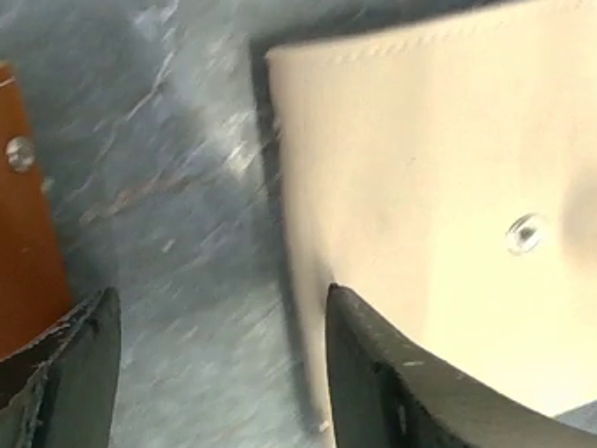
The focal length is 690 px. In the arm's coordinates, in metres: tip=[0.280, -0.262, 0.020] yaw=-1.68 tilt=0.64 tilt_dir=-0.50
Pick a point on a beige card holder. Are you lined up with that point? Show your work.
Beige card holder: at (459, 190)
Where the gripper would land, going straight down: (210, 294)
Offset right in the picture ≈ 0.052 m
Offset up in the picture ≈ 0.025 m
Picture right, in the arm's axes = (cos(yaw), sin(yaw)) = (cos(-1.68), sin(-1.68)) = (-0.109, -0.994)
Picture up, in the arm's axes = (-sin(yaw), cos(yaw)) = (0.994, -0.109)
Move = offset right × picture right + offset up × picture up = 0.052 × (-0.109, -0.994) + 0.025 × (0.994, -0.109) = (0.019, -0.054) m
New position = tip + move = (0.280, -0.262) + (0.019, -0.054) = (0.299, -0.316) m
Distance to move = √(0.019² + (-0.054)²) = 0.057 m
Lined up (within 0.02 m)? 0.057 ≥ 0.02, so no
